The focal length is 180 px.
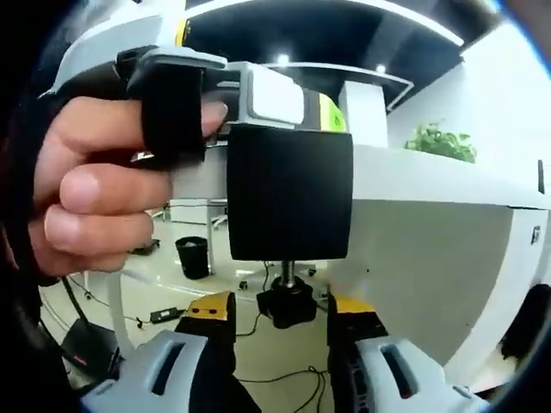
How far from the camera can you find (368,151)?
0.068 metres

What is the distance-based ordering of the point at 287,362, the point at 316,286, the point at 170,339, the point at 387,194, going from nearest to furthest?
1. the point at 170,339
2. the point at 387,194
3. the point at 287,362
4. the point at 316,286

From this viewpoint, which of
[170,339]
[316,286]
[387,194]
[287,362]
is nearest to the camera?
[170,339]

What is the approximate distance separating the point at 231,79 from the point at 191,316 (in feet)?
0.351

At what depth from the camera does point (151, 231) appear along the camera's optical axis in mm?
65

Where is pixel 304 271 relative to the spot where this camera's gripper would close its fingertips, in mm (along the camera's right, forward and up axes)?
(147, 1170, -423)

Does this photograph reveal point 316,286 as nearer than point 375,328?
No

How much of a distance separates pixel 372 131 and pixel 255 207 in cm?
316.9

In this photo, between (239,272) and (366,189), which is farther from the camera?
(239,272)

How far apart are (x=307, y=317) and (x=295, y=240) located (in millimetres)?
55

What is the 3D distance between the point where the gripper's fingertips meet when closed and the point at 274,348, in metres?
0.796

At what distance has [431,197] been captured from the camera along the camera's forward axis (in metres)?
0.067

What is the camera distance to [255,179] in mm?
67

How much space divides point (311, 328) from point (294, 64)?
3342 mm

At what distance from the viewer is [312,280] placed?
4.076 feet

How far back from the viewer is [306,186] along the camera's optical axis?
68 millimetres

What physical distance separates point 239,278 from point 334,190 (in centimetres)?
137.7

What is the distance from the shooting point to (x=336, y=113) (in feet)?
0.333

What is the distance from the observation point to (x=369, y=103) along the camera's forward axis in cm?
250.7

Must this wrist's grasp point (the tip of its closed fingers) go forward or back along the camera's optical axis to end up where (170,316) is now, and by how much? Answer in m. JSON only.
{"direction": "forward", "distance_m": 0.596}

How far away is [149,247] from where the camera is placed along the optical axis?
1.631 meters

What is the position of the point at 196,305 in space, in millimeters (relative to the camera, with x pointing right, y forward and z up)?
(-46, 79, -53)

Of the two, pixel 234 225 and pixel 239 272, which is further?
pixel 239 272

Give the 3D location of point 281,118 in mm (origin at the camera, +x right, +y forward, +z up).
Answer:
(-1, 67, 35)

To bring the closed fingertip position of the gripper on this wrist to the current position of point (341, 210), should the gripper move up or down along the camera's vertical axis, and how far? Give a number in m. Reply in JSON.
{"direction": "up", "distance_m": 0.054}

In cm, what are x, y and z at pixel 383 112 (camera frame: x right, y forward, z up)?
(173.1, 249.2, 164.1)

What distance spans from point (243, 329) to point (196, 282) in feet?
1.942
